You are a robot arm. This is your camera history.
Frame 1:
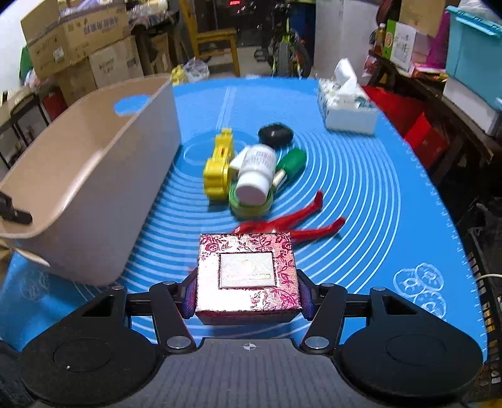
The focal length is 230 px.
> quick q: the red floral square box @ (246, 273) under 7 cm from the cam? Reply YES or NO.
NO
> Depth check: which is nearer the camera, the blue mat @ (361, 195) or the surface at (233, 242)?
surface at (233, 242)
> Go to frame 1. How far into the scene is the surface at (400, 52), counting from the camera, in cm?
66.0
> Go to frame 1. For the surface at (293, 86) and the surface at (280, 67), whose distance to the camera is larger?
surface at (280, 67)
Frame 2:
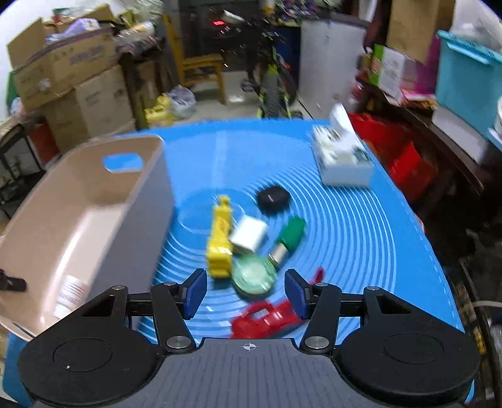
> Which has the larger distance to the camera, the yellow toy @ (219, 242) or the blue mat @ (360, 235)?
blue mat
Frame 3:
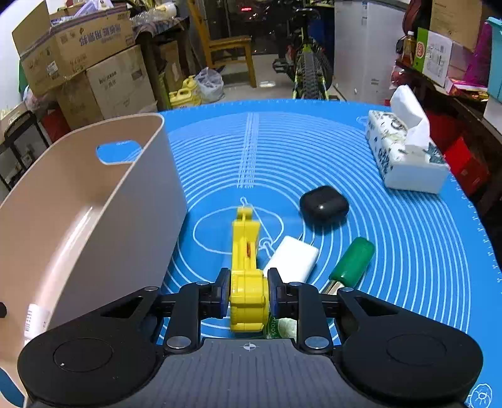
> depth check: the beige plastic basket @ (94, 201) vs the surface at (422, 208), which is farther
beige plastic basket @ (94, 201)
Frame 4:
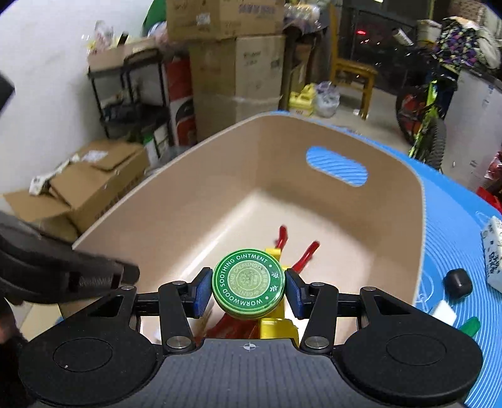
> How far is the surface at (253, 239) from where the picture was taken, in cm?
28.7
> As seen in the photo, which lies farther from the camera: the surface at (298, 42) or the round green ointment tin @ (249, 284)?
surface at (298, 42)
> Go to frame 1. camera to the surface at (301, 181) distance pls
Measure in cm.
29.5
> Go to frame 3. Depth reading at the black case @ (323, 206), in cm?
22.9
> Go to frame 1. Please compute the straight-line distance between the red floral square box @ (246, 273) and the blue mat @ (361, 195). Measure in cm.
22.4
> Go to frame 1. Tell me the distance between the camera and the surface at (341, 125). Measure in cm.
35.8
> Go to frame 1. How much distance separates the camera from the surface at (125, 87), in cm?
30.3
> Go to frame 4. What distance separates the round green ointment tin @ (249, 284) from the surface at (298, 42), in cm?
152.7
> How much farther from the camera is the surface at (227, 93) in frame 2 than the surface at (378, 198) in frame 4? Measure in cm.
182.8
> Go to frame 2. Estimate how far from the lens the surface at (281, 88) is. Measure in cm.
85.2
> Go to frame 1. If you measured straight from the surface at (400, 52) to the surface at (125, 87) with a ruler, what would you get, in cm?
106.7
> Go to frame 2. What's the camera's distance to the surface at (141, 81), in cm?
121.6
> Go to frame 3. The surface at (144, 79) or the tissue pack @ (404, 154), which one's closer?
tissue pack @ (404, 154)
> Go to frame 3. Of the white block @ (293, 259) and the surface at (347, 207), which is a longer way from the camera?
surface at (347, 207)
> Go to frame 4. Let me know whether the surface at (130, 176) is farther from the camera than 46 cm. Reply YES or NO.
YES
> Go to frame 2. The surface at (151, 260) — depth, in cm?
25.5
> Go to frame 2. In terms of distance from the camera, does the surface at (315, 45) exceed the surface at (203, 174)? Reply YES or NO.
YES
